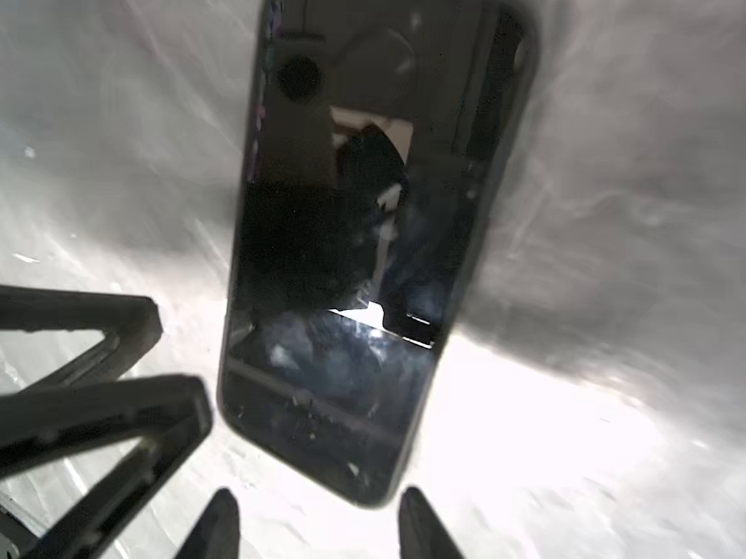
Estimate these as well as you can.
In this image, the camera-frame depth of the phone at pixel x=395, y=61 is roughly 11.4 cm.
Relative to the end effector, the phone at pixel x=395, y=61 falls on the right.
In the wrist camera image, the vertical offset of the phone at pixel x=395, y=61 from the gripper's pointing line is 8.1 cm up.
